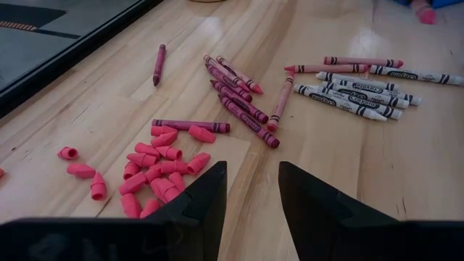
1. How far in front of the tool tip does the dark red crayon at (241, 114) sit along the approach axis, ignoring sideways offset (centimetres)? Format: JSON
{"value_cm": 12.9}
